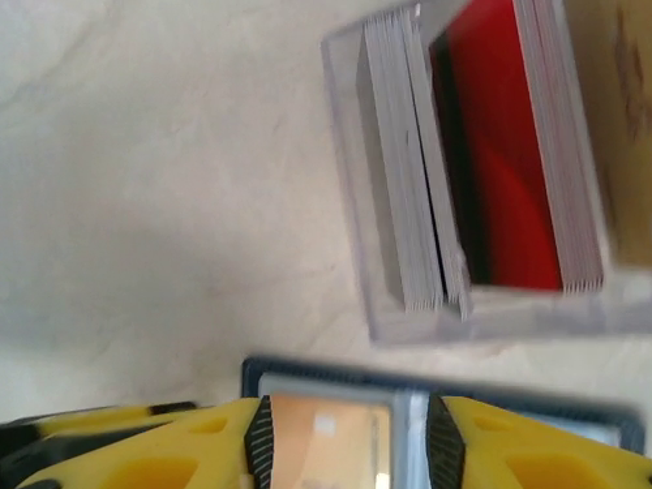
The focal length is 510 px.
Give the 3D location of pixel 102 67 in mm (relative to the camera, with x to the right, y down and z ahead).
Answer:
(-114, -91, 262)

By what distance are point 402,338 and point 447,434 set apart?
13.1 centimetres

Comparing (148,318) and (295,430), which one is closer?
(295,430)

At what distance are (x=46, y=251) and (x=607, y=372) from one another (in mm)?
276

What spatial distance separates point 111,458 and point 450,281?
0.099m

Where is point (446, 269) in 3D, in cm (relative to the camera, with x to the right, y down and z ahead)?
(3.4, 0.7, 14.3)

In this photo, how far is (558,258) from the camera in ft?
0.429

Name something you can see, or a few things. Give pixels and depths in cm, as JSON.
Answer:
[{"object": "yellow-brown card", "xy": [647, 86], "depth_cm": 12.1}, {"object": "red card", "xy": [503, 164], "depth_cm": 14.4}]

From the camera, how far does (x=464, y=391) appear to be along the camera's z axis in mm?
199

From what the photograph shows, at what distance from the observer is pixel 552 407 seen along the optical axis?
0.187 m

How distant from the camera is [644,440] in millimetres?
175

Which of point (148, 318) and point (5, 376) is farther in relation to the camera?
point (5, 376)

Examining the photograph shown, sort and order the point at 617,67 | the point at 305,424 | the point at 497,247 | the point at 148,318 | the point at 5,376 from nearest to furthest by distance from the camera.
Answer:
1. the point at 617,67
2. the point at 497,247
3. the point at 305,424
4. the point at 148,318
5. the point at 5,376

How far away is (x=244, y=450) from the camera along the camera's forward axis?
0.076 meters

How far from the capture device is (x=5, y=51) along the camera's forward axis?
28.8cm

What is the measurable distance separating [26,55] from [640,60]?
296mm

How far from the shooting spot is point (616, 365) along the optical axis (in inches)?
7.01

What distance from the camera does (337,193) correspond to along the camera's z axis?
21.5 cm
